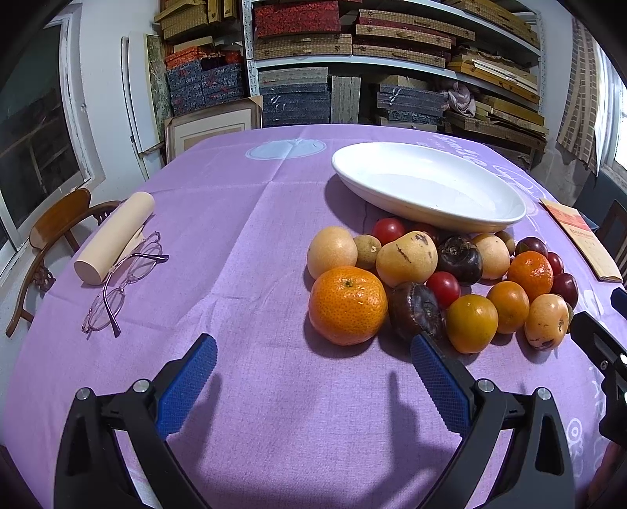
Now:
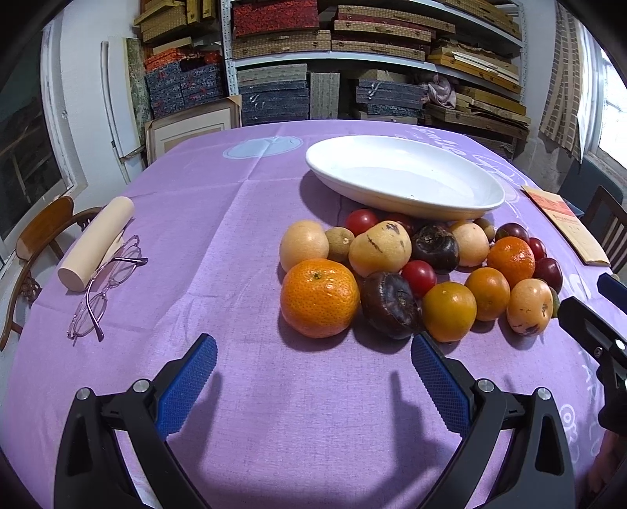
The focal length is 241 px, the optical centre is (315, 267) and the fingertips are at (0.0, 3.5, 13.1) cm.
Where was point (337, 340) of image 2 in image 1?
[363, 348]
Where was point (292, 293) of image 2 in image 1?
[324, 300]
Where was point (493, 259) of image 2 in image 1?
[514, 272]
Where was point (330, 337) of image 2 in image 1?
[357, 345]
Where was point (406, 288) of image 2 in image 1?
[432, 299]
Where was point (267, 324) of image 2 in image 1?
[293, 329]
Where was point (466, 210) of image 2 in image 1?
[490, 223]
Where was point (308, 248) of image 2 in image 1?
[338, 255]
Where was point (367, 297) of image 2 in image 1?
[396, 307]
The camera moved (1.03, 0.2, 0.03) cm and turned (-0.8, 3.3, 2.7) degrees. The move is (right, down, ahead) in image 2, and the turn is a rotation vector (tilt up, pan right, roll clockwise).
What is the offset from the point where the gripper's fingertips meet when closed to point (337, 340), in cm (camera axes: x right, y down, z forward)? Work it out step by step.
In image 1: (363, 348)
Lens distortion: too large to triangulate
Depth ≈ 14.6 cm
Right of the camera ≈ 1.4 cm
Down from the camera ≈ 4.6 cm
From the fingertips = (right, down, depth) − fingertips = (1.4, 4.6, 14.6) − (0.0, 3.5, 13.1) = (1.4, 1.1, 1.5) cm
Between the fingers? maybe
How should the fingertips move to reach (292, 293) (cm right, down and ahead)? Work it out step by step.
In image 1: (324, 300)
Lens distortion: small
With the camera's turn undone = (324, 300) rotated by (0.8, -3.3, -2.7) degrees = (312, 296)
Disparity in x = 312 − 292 = 20 px
Pixels from centre = 312 − 315 = -3 px
Depth = (focal length × move right − pixels from centre × move ahead) ÷ disparity = (241 × 1.03 − (-3) × 0.03) ÷ 20 = (248.23 − (-0.09)) ÷ 20 = 248.32 ÷ 20 = 12.4 cm
Right of the camera = (x − centre x) × depth ÷ focal length = (292 − 315) × 12.4 ÷ 241 = -1.2 cm
Down from the camera = (y − centre y) × depth ÷ focal length = (293 − 267) × 12.4 ÷ 241 = 1.3 cm
From the fingertips = (right, down, depth) − fingertips = (-1.2, 1.3, 12.4) − (0.0, 3.5, 13.1) = (-1.2, -2.2, -0.7) cm
Between the fingers? no
